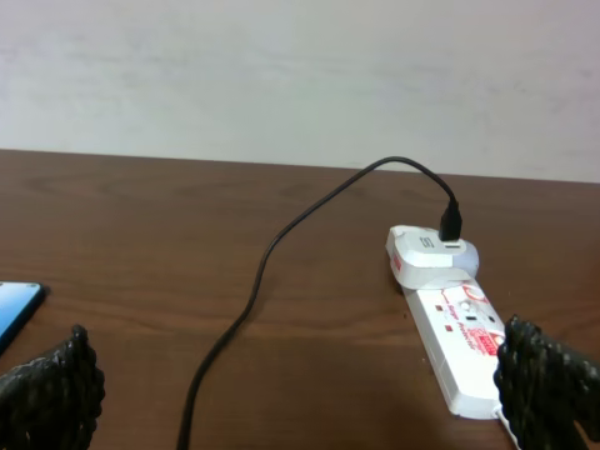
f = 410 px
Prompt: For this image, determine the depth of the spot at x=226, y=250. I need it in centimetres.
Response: 42.4 centimetres

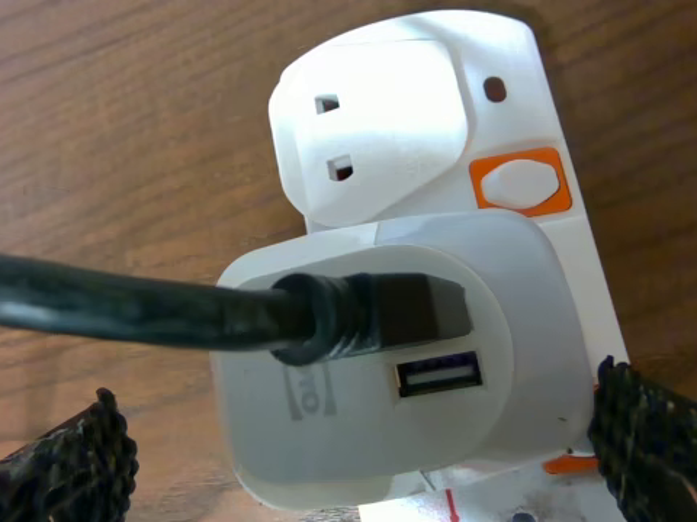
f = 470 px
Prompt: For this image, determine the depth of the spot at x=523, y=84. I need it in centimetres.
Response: 11.0 centimetres

